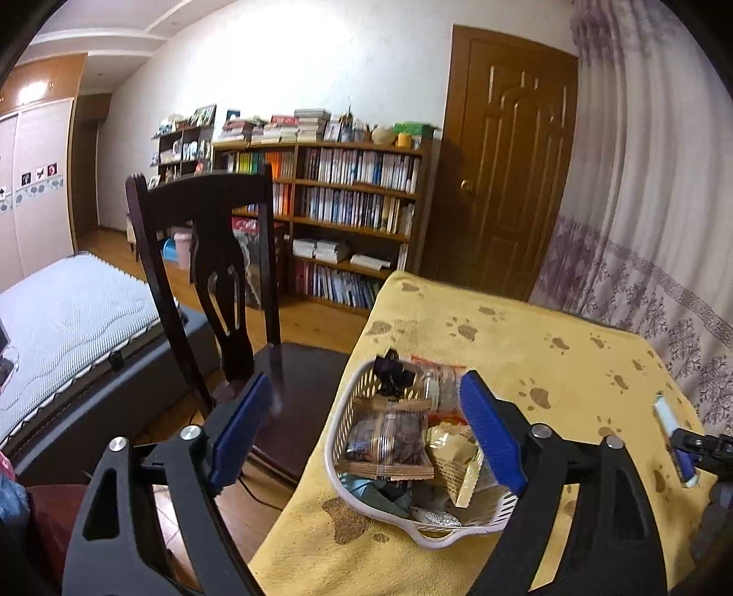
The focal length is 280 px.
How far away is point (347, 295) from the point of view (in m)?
1.946

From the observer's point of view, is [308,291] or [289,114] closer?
[289,114]

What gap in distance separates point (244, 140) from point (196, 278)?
162.8 centimetres

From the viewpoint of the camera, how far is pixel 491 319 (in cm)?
51.2

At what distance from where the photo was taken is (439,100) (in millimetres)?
1395

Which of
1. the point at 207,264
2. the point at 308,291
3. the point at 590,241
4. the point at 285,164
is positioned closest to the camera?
the point at 207,264

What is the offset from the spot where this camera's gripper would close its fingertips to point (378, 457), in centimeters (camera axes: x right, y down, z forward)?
(1.0, 7.2, 3.9)

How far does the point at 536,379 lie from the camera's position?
1.220 ft

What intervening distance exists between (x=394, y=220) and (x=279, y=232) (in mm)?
757

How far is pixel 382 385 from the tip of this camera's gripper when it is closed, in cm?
12.7

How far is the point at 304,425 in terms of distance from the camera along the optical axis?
1.965ft

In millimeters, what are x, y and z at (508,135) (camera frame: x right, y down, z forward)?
(885, -1004, 1348)

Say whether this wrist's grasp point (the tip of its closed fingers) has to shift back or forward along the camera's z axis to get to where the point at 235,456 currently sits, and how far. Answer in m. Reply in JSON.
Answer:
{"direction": "back", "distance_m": 0.062}

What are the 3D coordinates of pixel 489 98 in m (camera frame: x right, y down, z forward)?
(0.774, -1.237, 1.281)

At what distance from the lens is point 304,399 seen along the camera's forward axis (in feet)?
2.203

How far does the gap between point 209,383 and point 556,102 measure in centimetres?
255.7

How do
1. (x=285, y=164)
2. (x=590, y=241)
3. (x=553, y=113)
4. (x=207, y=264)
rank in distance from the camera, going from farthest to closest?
(x=285, y=164) → (x=553, y=113) → (x=590, y=241) → (x=207, y=264)

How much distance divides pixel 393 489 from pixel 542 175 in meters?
1.856

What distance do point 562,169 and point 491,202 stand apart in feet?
1.833

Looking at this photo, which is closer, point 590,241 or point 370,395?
point 370,395

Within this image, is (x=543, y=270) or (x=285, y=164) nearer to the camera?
(x=543, y=270)

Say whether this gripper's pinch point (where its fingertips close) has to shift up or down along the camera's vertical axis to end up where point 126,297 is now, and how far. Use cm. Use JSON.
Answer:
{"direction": "up", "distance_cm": 4.5}

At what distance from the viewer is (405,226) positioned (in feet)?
5.323

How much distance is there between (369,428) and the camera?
190 mm

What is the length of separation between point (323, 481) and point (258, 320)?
1.635 metres

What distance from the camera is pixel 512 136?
1.342m

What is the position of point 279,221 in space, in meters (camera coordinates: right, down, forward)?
(-0.584, -0.544, 1.851)
